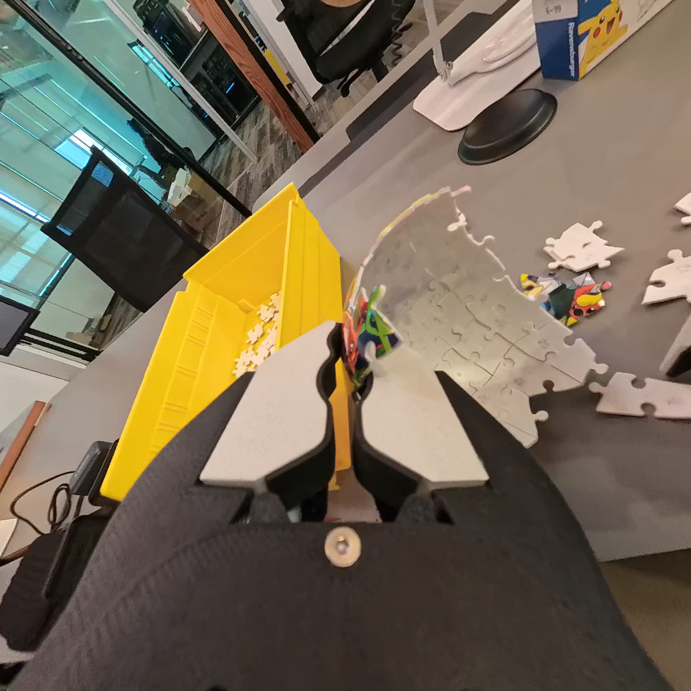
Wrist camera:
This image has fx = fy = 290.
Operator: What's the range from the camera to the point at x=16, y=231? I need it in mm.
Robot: 4384 millimetres.
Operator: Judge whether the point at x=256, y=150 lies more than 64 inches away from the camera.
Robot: Yes.
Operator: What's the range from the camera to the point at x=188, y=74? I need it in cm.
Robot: 451.7 centimetres.
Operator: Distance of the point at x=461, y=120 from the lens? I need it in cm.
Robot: 35.2 centimetres.
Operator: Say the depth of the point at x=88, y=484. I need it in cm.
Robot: 46.1 centimetres.
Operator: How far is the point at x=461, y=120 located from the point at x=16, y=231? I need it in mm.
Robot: 6670 millimetres.
